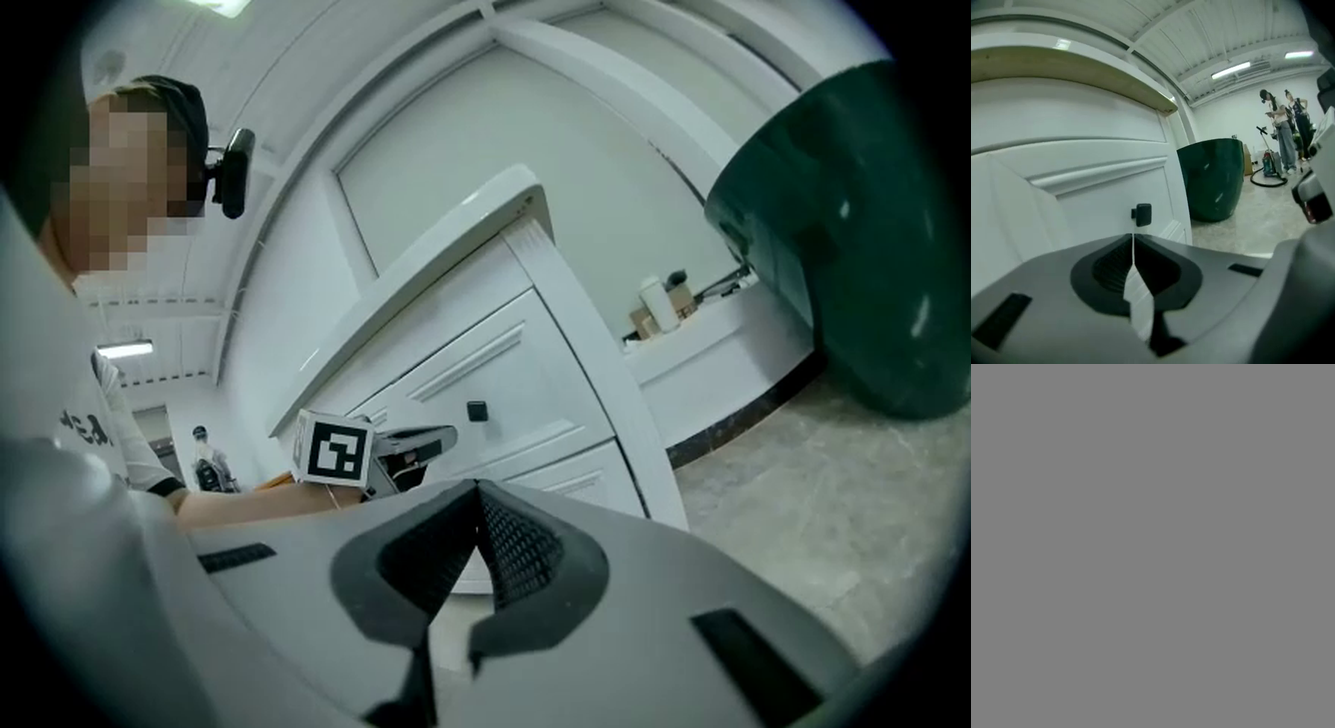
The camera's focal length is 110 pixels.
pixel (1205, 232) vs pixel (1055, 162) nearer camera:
pixel (1055, 162)
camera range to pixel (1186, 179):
82.8 centimeters
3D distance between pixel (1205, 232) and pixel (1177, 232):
80.5 centimeters
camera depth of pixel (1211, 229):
86.8 centimeters
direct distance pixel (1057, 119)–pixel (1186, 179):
83.6 centimeters
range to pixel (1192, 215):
100.8 centimeters
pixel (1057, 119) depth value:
7.2 centimeters
